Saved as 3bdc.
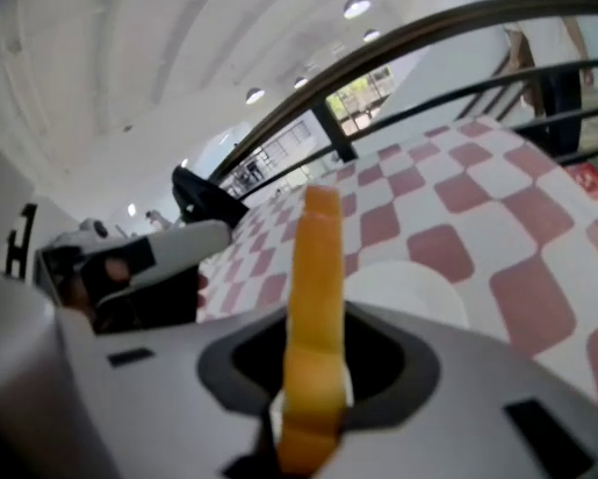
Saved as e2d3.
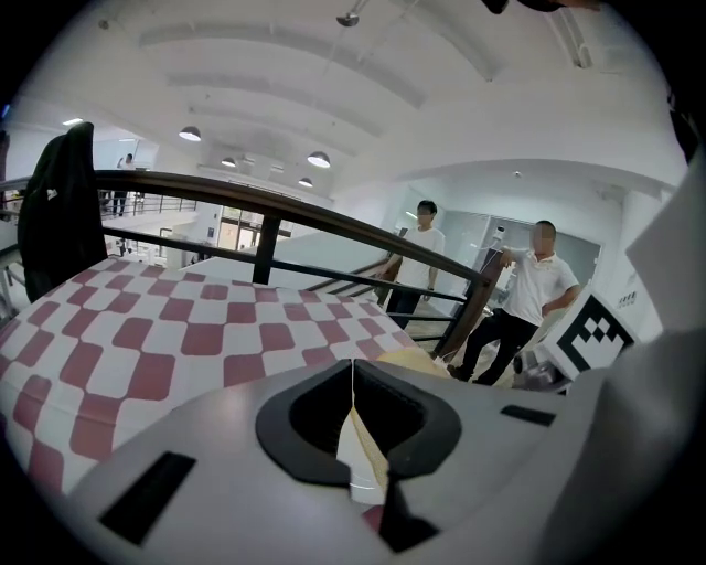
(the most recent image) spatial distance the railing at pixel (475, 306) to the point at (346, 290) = 1.544 m
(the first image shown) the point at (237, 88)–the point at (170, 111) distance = 2.008 m
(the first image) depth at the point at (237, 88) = 3.935 m
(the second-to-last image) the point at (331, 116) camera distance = 0.494 m
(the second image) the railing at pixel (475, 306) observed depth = 1.259 m
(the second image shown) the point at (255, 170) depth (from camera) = 4.632 m
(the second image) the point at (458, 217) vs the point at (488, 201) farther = the point at (458, 217)
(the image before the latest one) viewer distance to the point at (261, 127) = 0.611 m
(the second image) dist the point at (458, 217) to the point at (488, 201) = 0.847 m
